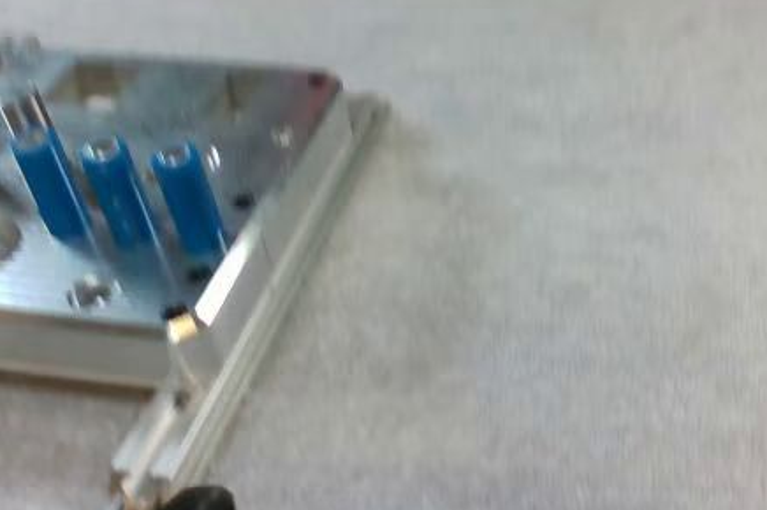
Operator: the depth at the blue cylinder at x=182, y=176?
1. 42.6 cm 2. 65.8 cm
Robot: 1. 42.6 cm
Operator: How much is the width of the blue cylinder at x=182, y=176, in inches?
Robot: 0.7 in.
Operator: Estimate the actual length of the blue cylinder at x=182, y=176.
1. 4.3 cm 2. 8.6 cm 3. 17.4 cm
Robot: 1. 4.3 cm
